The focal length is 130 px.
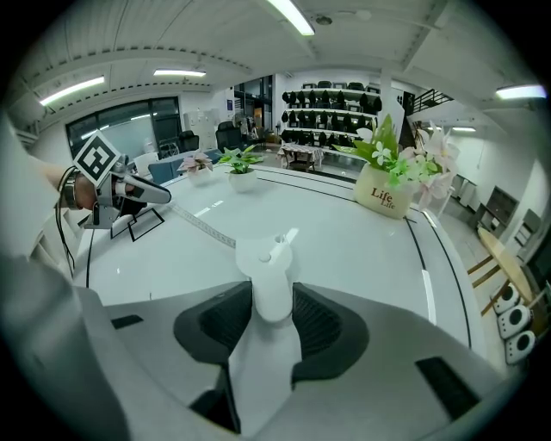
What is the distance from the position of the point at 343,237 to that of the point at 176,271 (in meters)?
0.219

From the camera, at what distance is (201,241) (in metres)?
0.164

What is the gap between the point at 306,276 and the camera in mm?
126

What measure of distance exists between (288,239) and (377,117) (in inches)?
120.36

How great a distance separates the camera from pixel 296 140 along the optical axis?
2.754 metres

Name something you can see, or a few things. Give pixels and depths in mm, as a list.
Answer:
- tape [203,226]: 190 mm

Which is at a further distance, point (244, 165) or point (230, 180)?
point (230, 180)

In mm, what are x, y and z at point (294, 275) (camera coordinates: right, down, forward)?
(21, 59, 127)

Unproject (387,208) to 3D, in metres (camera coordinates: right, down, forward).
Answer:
(0.214, -0.020, 0.198)

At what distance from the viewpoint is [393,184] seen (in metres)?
0.146

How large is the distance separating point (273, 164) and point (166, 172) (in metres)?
3.062

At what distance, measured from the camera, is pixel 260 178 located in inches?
14.16

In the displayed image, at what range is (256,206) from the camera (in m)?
0.236

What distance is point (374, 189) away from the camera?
205 millimetres

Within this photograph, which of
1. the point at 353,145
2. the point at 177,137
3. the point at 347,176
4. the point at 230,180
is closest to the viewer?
the point at 230,180

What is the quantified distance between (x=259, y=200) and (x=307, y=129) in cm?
297.2

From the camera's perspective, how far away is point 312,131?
7.894 ft

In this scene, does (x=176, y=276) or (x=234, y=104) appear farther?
(x=234, y=104)
